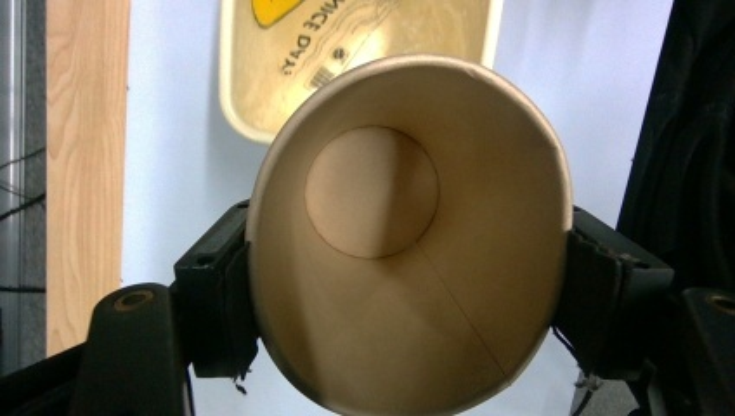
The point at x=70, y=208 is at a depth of 401 mm.
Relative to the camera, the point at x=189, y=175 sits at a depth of 382 mm.
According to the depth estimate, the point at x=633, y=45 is 348 mm from the camera.
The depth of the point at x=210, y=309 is 66 mm.
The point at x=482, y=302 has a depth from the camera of 98 mm.
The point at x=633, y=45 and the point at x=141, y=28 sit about 467 mm from each other.
